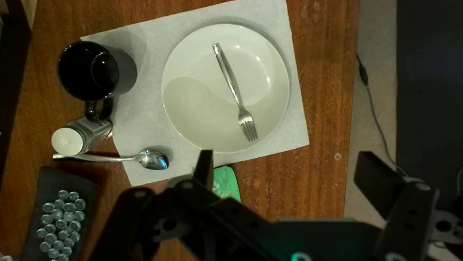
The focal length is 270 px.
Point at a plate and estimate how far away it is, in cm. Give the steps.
Position in the image: (198, 100)
Edge pixels: (161, 88), (289, 88)
Span in pixels = 289 − 161 = 128 px
Real span ≈ 22.2 cm
Depth = focal length × real span ÷ span in pixels = 270 × 22.2 ÷ 128 = 46.8 cm
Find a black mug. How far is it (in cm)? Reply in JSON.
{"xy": [97, 68], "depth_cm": 44.8}
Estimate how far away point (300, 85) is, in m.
0.491
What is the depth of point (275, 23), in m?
0.463
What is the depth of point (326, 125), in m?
0.512
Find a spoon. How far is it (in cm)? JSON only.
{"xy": [150, 158], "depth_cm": 47.5}
